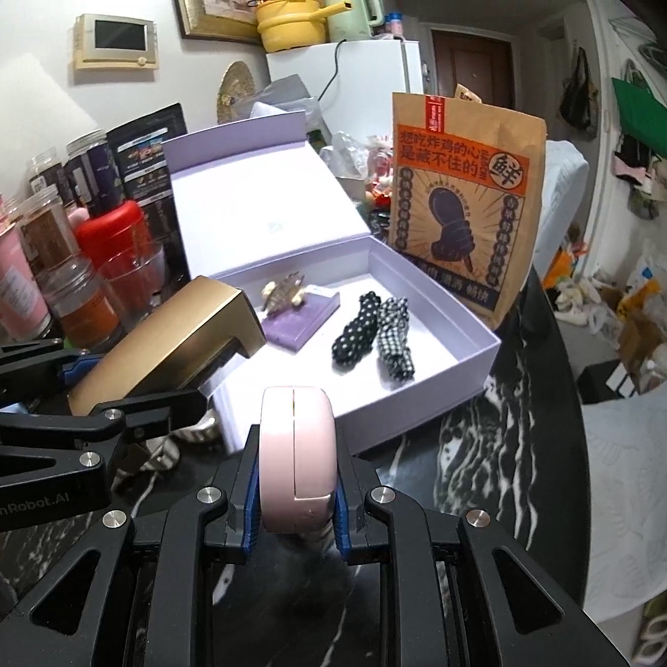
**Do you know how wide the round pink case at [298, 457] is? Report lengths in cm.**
2.1 cm

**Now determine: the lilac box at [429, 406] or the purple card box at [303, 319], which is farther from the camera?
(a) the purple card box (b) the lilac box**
(a)

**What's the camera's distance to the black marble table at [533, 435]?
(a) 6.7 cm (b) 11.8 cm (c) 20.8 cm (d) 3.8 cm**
(c)

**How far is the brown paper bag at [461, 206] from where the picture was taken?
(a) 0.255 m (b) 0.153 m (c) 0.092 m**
(a)

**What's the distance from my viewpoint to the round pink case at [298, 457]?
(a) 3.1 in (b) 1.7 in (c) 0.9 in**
(a)

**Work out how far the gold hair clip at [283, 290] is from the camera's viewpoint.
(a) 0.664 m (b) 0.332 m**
(b)

